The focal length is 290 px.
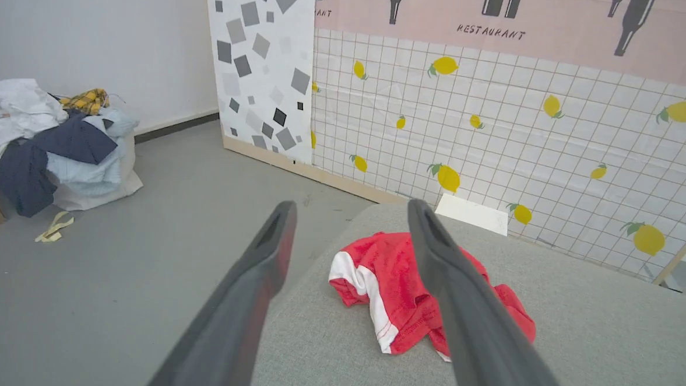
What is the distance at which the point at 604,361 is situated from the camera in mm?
302

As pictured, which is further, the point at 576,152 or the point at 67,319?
the point at 576,152

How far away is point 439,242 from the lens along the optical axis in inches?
3.36

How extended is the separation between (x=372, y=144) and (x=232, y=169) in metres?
0.707

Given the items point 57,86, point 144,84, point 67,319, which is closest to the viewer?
point 67,319

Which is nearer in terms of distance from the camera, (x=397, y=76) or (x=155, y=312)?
(x=155, y=312)

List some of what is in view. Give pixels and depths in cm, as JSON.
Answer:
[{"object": "lemon-patterned panel", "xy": [492, 135], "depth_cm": 87.2}]

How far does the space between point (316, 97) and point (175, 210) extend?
701 mm

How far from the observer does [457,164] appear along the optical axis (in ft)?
3.167

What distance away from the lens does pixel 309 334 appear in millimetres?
331

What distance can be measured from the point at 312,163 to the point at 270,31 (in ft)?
1.803

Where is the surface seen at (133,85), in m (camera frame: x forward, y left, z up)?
(1.396, 1.068, 0.550)

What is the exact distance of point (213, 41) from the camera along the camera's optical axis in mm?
1221

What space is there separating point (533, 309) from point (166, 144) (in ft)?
5.819

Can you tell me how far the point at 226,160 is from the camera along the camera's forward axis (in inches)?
56.79

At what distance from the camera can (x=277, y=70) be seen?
1138 mm

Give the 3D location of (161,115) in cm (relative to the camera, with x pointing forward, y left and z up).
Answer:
(158.0, 103.5, 44.3)

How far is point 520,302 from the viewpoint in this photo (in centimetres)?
36.8
